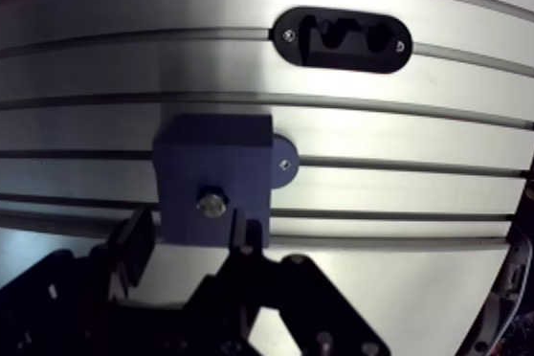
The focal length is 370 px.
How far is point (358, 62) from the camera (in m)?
0.24
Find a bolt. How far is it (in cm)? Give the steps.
Location: (212, 208)
Edge pixels: (197, 205), (225, 205)
Apparent span = 225 - 197 = 28 px
Physical span ≈ 1.8 cm
Distance from the camera = focal length × physical span / apparent span = 370 × 1.8 / 28 = 23.8 cm
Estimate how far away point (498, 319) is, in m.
0.35
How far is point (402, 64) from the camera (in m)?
0.24
